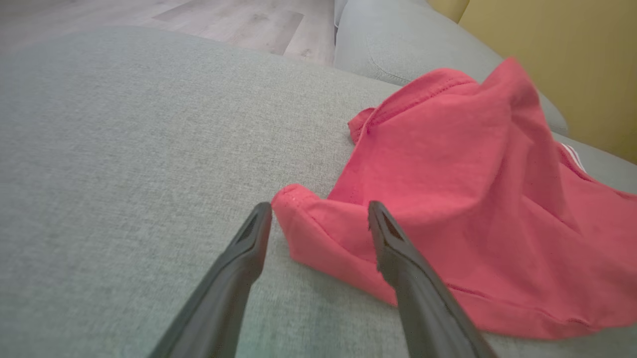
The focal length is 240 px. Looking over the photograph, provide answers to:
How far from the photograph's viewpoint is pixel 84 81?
196 mm

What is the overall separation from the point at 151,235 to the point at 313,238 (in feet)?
0.276

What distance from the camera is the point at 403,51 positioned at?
54.6 centimetres

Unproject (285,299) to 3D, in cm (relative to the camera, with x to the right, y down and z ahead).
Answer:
(-1.6, 5.4, 11.9)

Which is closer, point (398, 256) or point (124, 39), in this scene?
point (398, 256)

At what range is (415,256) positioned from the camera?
7.5 centimetres

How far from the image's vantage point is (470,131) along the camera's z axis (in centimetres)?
13.7

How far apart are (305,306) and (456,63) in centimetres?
65.2

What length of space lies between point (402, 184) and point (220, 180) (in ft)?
0.375

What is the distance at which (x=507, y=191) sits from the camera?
147 mm

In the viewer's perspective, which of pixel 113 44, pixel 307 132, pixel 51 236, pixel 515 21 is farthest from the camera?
pixel 515 21

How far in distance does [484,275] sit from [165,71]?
1.014 feet

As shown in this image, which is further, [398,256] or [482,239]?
[482,239]

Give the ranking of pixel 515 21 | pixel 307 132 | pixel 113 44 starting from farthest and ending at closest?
pixel 515 21 > pixel 113 44 > pixel 307 132

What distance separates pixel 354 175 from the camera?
15.8cm

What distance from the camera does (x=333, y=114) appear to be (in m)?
0.231

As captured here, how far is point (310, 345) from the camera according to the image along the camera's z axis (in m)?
0.110

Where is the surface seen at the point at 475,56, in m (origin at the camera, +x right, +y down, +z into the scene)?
(0.432, -0.368, 0.650)

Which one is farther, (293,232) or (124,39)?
(124,39)

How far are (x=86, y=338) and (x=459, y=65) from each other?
0.717 meters

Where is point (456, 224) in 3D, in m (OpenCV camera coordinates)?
(0.079, 0.020, 0.138)

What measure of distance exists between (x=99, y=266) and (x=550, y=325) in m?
0.240

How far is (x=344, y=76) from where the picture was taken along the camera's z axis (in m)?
0.319
